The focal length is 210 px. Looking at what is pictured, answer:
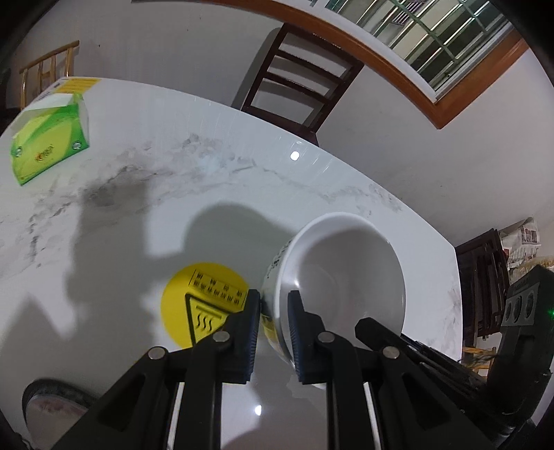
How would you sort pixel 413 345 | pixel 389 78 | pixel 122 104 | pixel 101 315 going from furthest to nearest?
1. pixel 389 78
2. pixel 122 104
3. pixel 101 315
4. pixel 413 345

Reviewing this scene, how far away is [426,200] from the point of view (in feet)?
3.770

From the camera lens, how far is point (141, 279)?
182 mm

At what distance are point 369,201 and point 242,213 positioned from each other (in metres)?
0.261

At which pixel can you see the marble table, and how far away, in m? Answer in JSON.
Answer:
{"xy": [208, 173], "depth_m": 0.259}

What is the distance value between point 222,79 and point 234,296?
0.912 metres

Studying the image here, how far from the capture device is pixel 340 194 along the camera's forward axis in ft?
1.144

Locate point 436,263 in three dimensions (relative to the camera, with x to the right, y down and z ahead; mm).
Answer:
(424, 64, 427)

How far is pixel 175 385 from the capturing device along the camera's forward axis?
63mm

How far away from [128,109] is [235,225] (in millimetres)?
282

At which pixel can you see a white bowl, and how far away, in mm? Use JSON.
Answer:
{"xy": [346, 277], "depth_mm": 173}

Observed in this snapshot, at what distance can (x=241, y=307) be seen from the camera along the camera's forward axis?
21.3cm

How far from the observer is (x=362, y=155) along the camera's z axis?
98.2 centimetres

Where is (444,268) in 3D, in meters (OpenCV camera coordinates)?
(0.477, 0.080, 0.444)

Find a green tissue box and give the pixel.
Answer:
[52,138]

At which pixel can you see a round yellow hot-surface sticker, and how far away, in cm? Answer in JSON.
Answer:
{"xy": [201, 305], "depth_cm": 19.8}

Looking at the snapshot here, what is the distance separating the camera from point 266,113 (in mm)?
815

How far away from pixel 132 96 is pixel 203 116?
6.21 inches

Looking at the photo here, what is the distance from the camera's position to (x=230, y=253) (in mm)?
231

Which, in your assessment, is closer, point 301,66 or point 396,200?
point 396,200

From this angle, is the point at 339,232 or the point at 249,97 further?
the point at 249,97

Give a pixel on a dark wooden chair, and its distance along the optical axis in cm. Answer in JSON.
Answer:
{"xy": [298, 80], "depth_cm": 68.3}
